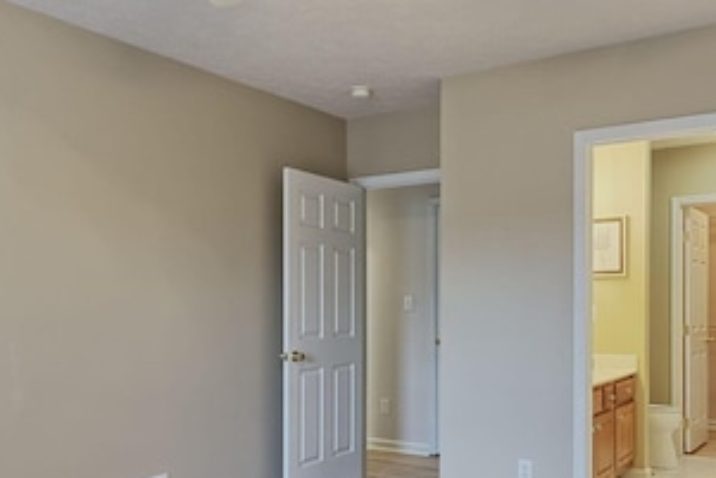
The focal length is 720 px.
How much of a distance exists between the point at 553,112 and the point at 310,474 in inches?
97.1

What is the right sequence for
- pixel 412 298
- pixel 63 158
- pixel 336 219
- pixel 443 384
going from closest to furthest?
pixel 63 158
pixel 443 384
pixel 336 219
pixel 412 298

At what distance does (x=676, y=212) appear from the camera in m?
5.86

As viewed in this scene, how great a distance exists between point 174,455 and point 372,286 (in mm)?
2919

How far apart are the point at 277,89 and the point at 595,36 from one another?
5.85 ft

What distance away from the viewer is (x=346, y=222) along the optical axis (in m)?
4.69

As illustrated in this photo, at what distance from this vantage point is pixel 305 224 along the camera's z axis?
14.2 ft

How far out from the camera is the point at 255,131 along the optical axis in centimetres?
427

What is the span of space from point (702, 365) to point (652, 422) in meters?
1.40

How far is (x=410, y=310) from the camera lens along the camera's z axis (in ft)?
19.8

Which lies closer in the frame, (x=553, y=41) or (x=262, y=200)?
(x=553, y=41)

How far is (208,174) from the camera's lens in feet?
13.0

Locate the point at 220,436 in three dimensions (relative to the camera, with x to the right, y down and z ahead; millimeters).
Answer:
(-745, 1081, 3882)

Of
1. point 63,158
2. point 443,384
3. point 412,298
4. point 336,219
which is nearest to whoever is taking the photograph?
point 63,158

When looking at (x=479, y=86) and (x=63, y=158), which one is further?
(x=479, y=86)

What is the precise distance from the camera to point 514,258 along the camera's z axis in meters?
3.71

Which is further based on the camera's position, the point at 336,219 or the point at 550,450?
the point at 336,219

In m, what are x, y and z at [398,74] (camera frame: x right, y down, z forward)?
(0.23, -0.86, 3.98)

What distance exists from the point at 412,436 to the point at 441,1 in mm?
3868

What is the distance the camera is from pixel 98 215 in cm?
338

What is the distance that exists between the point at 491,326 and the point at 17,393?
2.25 meters

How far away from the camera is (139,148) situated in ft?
11.8

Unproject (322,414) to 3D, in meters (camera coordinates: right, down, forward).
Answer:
(-0.21, 1.09, 4.38)
